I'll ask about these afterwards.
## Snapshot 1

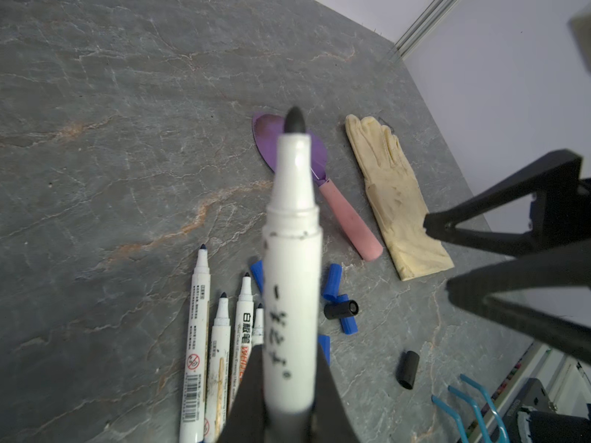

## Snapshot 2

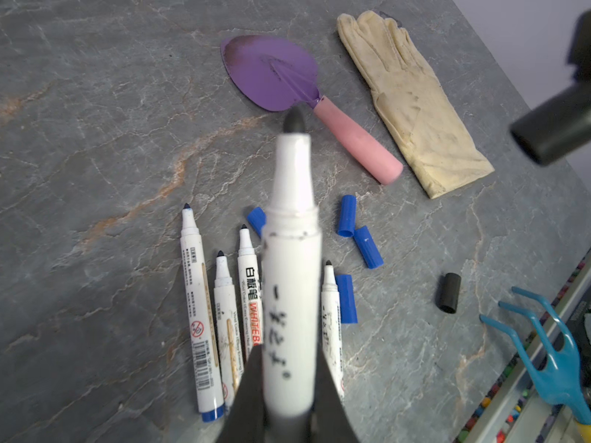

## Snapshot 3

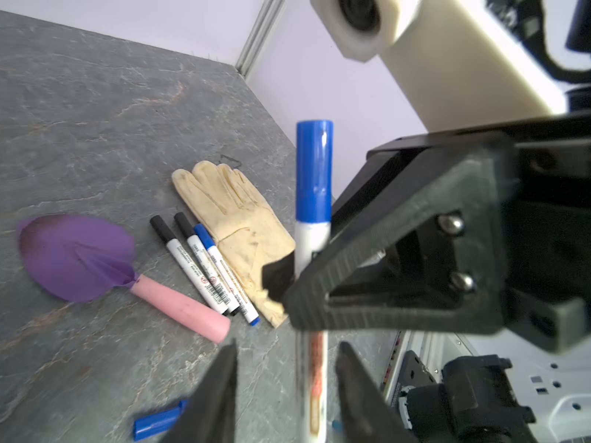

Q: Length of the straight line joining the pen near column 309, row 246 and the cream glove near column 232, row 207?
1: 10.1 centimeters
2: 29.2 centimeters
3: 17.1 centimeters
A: 2: 29.2 centimeters
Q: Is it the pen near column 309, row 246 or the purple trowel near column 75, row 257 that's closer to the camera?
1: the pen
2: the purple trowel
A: 1: the pen
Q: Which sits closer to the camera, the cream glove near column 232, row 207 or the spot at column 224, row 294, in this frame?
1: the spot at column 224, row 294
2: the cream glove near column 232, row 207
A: 1: the spot at column 224, row 294
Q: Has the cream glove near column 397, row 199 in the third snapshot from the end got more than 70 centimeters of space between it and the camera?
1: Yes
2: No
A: 2: No
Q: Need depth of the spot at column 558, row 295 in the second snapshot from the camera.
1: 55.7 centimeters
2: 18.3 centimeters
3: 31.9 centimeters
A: 3: 31.9 centimeters
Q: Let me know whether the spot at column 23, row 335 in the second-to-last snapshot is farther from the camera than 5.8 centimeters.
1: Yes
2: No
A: 1: Yes
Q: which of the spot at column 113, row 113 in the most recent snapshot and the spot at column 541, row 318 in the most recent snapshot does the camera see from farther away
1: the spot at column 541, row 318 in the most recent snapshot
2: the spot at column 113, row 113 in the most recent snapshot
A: 2: the spot at column 113, row 113 in the most recent snapshot
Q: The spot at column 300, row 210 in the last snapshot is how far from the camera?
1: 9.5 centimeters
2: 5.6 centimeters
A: 1: 9.5 centimeters
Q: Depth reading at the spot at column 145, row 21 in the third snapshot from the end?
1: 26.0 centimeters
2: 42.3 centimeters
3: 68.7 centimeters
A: 1: 26.0 centimeters
